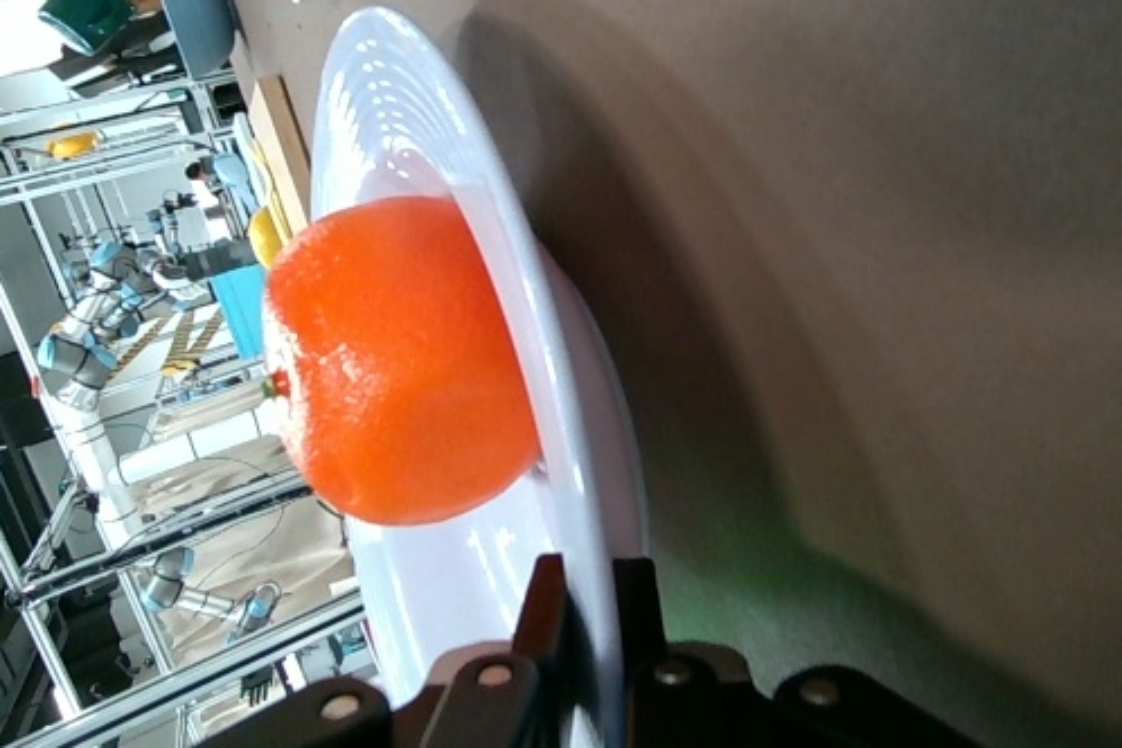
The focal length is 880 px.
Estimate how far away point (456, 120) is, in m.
0.150
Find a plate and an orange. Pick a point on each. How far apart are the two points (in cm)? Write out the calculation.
Plate: pixel (399, 131), depth ≈ 20.7 cm
Orange: pixel (390, 348), depth ≈ 16.1 cm
Gap in the image plane ≈ 5.0 cm
Depth gap = 20.7 - 16.1 = 4.6 cm
Straight-line distance = √(gap in the image plane² + depth gap²) = √(5.0² + 4.6²) = 6.8 cm
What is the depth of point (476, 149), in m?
0.142
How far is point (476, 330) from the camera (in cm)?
16.4
